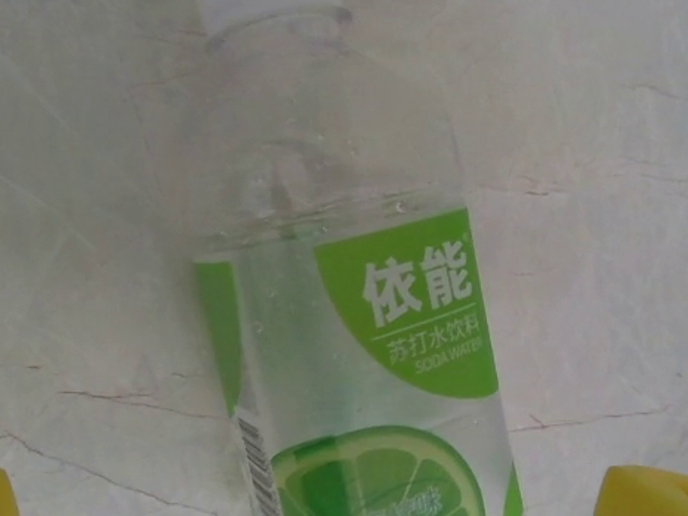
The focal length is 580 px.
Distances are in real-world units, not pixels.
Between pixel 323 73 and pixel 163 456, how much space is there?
4.13 inches

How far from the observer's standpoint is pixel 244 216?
0.11 m

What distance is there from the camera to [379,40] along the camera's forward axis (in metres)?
0.17

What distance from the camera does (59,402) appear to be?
0.456 feet

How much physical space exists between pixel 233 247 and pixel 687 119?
19.7 centimetres

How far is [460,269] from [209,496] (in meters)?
0.09

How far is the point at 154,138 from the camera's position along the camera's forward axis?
14.8cm

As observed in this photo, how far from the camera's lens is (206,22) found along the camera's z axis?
0.420ft

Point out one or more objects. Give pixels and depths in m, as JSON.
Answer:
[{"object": "marbled table", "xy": [14, 218], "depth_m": 0.134}]

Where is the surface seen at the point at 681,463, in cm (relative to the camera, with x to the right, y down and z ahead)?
(13.2, 8.1, 23.4)

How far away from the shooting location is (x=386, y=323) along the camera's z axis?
11.2cm

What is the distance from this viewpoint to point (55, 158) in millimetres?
138

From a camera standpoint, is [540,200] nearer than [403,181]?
No

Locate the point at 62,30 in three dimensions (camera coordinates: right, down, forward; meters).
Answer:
(-0.069, -0.056, 0.138)

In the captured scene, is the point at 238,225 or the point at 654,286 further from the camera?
the point at 654,286

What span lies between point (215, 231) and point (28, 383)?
64 millimetres

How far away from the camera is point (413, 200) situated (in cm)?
11.8

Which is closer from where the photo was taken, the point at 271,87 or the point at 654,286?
the point at 271,87
